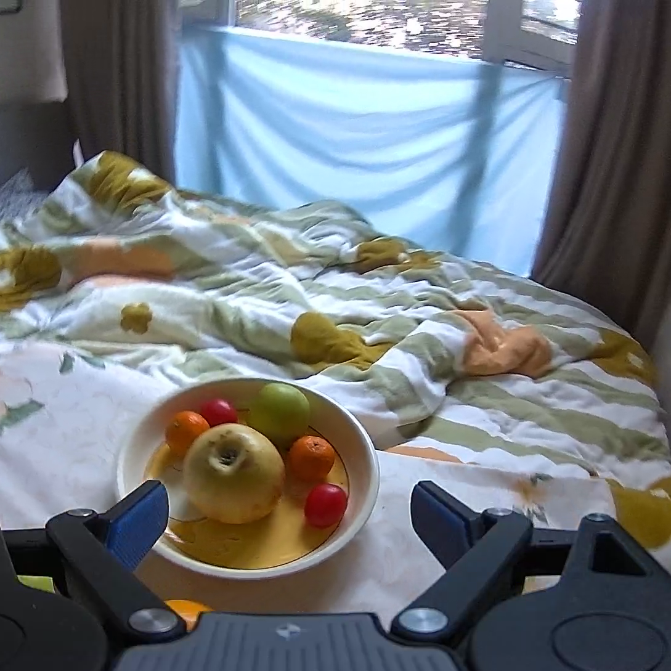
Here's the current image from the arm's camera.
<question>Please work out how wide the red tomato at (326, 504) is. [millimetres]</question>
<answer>28 mm</answer>
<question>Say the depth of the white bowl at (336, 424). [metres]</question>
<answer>0.378 m</answer>
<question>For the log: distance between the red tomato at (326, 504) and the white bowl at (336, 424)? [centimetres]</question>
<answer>8.4 cm</answer>
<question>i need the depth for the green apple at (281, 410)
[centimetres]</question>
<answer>35.5 cm</answer>
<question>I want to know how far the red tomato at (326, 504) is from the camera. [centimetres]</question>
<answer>31.2 cm</answer>
